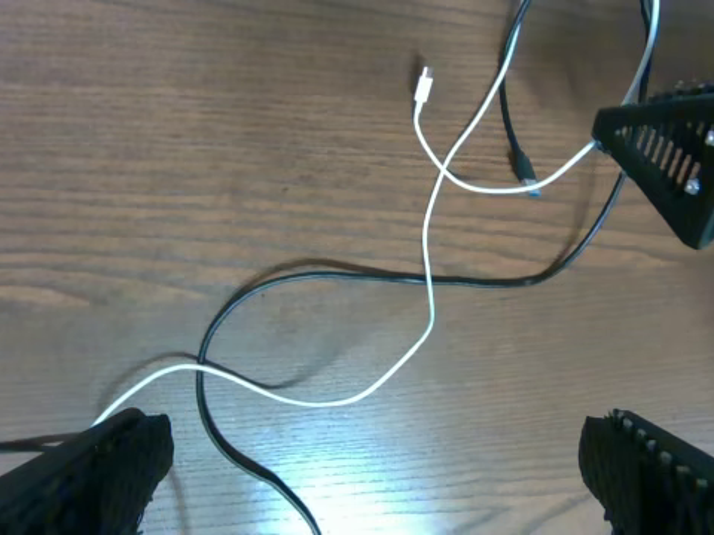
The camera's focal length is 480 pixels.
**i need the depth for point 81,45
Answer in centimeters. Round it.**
32 cm.

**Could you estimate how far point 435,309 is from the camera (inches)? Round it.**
14 in.

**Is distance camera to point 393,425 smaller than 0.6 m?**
Yes.

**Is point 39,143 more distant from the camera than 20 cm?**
Yes.

